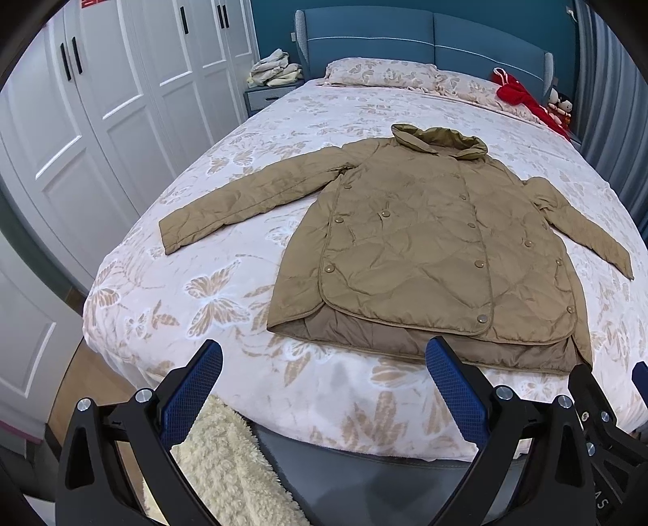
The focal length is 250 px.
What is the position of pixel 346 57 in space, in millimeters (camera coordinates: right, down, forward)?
(135, -1453, 1231)

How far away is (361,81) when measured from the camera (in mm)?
1110

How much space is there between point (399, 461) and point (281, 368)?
0.180m

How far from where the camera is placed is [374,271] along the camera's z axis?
0.309 meters

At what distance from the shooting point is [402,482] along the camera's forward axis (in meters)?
0.202

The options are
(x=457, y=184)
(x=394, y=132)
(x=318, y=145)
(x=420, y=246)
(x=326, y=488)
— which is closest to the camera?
(x=326, y=488)

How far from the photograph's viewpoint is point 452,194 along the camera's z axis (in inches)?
15.72

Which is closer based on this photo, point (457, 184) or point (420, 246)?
point (420, 246)

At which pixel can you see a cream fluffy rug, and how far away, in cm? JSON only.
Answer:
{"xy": [227, 465], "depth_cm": 19.4}

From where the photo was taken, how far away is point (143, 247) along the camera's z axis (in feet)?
1.382

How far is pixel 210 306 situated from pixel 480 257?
38.2 cm

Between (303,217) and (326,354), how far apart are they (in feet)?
0.735

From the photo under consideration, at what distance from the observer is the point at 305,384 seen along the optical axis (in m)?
0.259

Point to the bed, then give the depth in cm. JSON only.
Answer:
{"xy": [203, 290], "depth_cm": 34.4}

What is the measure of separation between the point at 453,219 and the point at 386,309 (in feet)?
0.654

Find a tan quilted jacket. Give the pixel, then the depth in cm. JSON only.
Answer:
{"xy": [416, 242], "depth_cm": 33.0}

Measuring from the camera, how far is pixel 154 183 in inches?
41.07

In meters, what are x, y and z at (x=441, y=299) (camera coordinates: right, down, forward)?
(0.132, 0.031, 0.266)

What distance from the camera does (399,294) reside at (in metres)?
0.278

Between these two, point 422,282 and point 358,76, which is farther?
point 358,76
